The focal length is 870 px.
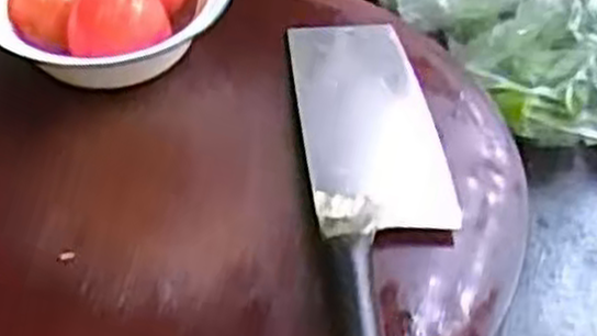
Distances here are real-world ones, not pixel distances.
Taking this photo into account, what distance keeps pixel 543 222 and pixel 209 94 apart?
210 mm

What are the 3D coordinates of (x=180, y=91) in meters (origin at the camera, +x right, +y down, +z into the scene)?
(-0.069, -0.044, 0.509)

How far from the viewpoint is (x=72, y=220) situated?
1.478 ft

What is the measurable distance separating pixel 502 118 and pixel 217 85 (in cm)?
16.9

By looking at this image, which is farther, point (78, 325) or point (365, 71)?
point (365, 71)

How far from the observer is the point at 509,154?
506 mm

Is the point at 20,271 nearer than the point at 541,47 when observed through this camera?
Yes

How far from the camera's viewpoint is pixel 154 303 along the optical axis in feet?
1.404

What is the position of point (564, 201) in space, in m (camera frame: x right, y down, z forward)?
(0.160, 0.021, 0.543)

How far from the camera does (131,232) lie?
1.472 ft

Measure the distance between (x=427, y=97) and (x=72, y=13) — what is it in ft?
0.703

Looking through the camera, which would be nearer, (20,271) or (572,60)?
(20,271)

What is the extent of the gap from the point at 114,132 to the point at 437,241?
188 mm

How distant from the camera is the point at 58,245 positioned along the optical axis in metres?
0.444

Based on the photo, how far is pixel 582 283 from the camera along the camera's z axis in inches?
19.72

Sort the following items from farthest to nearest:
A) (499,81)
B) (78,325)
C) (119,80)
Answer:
(499,81)
(119,80)
(78,325)

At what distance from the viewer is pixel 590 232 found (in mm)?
523

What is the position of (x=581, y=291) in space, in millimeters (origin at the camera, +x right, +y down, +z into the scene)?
(156, 69, 497)

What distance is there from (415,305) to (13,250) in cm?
20.8

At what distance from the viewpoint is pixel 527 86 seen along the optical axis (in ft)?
1.866

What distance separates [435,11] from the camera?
1.974 ft

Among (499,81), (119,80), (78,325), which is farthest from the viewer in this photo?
(499,81)

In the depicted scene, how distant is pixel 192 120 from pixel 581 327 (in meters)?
0.241
